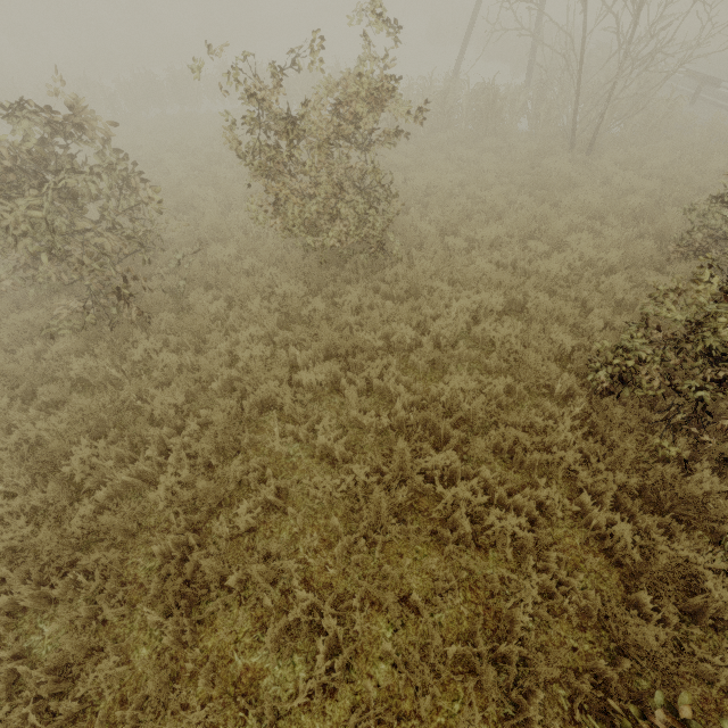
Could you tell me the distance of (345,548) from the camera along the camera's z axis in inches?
170

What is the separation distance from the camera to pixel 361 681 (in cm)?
358

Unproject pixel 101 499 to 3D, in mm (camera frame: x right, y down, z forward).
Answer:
(-3399, 1762, 4719)

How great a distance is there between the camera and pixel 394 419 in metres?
5.60

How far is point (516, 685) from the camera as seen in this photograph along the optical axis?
3.52m

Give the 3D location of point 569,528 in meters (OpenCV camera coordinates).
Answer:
(2.52, 2.02, 4.46)

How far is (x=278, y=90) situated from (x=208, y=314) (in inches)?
158

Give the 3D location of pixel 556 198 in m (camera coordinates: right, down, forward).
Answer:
(5.30, -4.55, 10.00)

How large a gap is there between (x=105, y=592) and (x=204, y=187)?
36.1 ft

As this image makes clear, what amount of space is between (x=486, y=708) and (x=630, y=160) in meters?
13.8

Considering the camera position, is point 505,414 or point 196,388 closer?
point 505,414

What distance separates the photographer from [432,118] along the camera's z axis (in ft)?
48.1

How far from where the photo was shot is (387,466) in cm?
482

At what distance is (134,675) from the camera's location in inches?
145

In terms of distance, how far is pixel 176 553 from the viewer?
4238mm

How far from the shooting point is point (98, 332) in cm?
657

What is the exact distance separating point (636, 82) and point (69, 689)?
854 inches

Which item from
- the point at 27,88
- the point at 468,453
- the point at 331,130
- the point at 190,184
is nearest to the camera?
the point at 468,453

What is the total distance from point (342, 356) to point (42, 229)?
5.17 metres

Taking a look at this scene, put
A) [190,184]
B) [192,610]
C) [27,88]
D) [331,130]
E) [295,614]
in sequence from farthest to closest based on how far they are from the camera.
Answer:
[27,88] > [190,184] > [331,130] > [192,610] > [295,614]

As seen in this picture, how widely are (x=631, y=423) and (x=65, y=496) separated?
7518 millimetres

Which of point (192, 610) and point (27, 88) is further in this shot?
point (27, 88)

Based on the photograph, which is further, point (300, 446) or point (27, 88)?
point (27, 88)
